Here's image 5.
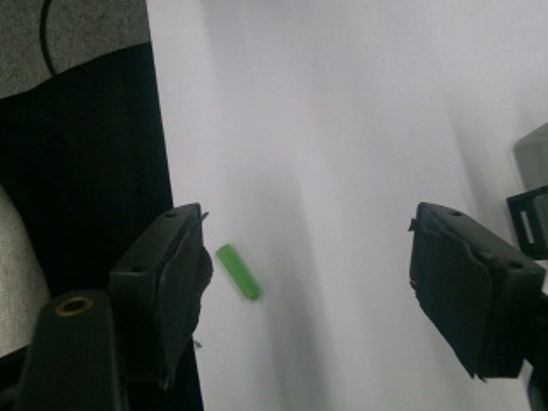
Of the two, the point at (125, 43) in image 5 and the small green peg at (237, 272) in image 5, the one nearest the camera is the small green peg at (237, 272) in image 5.
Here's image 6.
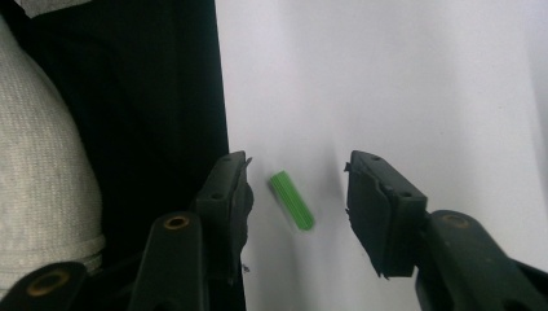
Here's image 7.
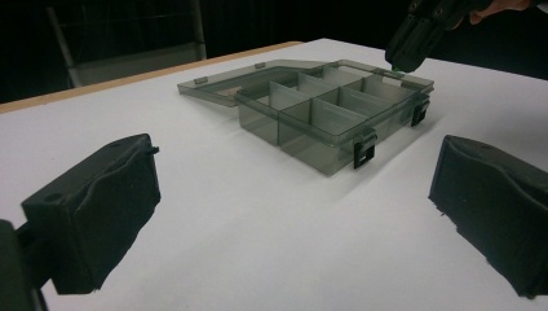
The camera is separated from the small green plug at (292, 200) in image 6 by 114 millimeters.
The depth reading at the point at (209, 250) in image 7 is 178 millimeters.
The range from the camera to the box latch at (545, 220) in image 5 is 134 millimeters.
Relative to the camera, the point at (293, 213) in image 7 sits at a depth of 207 millimeters.
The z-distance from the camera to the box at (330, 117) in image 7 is 272 millimeters.
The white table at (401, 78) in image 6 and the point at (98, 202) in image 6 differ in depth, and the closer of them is the white table at (401, 78) in image 6.
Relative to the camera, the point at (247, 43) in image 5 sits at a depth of 176 millimeters.
